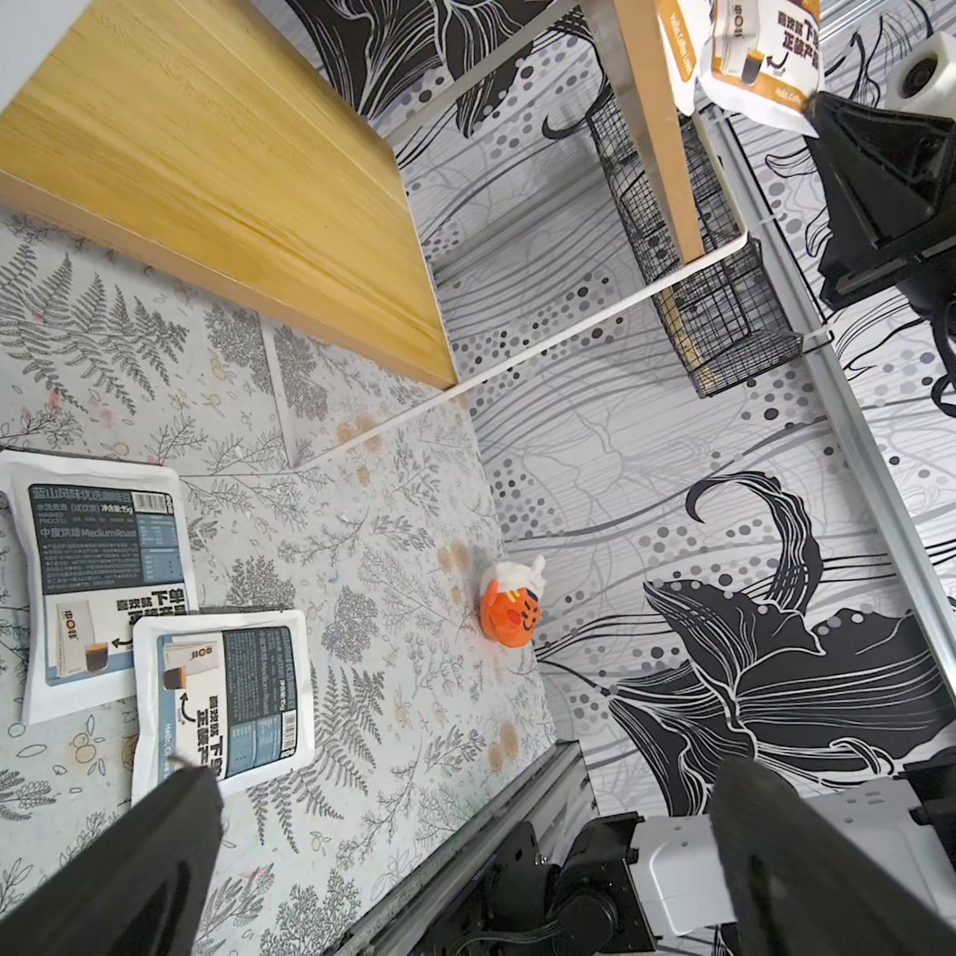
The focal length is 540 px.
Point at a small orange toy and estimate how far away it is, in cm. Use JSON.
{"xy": [509, 582], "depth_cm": 62.3}
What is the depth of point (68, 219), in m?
0.17
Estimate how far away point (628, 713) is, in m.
0.74
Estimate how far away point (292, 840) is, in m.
0.34
